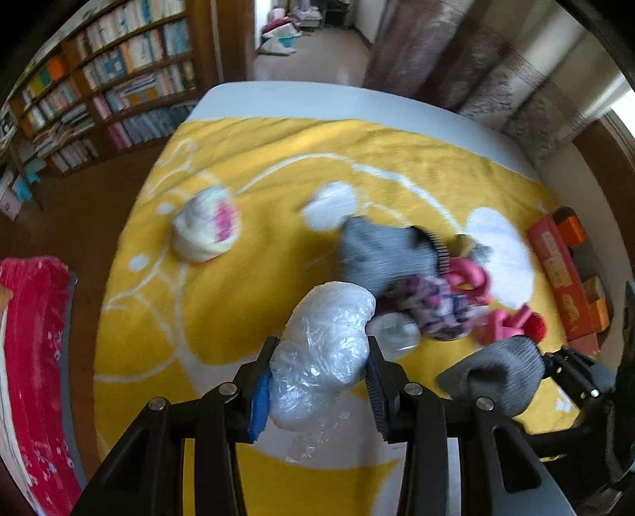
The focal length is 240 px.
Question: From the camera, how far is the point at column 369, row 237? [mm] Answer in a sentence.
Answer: The point at column 369, row 237 has a depth from the camera of 190 mm.

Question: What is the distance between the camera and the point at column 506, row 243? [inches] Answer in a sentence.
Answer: From the lens, the point at column 506, row 243 is about 11 in away.

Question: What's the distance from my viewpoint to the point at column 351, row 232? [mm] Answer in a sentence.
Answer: The point at column 351, row 232 is at a depth of 191 mm.

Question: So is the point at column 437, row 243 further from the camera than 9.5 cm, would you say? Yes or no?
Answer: Yes

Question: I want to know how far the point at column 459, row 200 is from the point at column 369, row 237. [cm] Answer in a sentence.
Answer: Going straight from the point at column 459, row 200 to the point at column 369, row 237 covers 20 cm.

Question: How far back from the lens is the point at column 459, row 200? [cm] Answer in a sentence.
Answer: The point at column 459, row 200 is at a depth of 29 cm.

